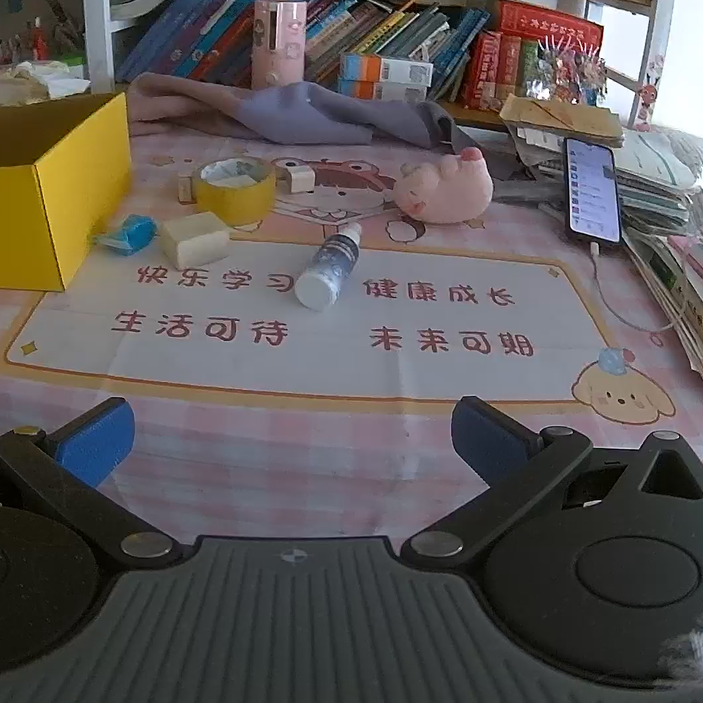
Ranking the yellow tape roll at (236, 188) and the white spray bottle at (331, 267) by depth, the farther comes out as the yellow tape roll.
The breadth of the white spray bottle at (331, 267) is about 33 mm.
